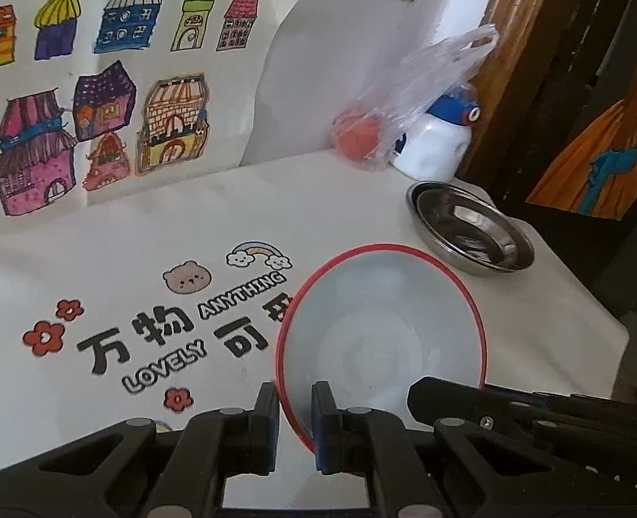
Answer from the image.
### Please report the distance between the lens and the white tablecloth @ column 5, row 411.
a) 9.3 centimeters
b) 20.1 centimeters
b) 20.1 centimeters

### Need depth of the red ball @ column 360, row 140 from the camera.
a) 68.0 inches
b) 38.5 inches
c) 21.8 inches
c) 21.8 inches

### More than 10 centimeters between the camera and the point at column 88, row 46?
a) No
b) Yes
b) Yes

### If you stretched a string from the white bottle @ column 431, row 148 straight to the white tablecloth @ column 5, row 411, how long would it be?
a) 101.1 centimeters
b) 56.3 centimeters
b) 56.3 centimeters

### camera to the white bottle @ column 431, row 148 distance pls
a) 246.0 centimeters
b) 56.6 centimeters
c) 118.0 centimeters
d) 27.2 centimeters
b) 56.6 centimeters

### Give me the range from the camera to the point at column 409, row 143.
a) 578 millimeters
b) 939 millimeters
a) 578 millimeters

